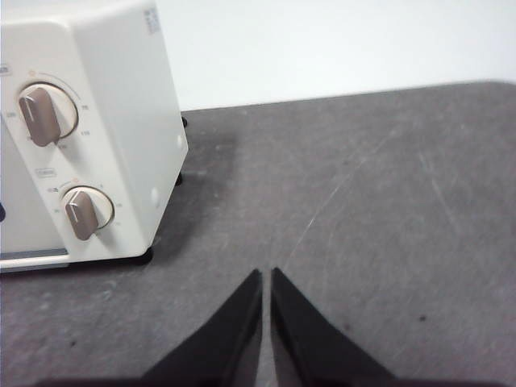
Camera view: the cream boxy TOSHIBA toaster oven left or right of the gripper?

left

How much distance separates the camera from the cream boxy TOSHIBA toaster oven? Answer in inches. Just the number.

9.6

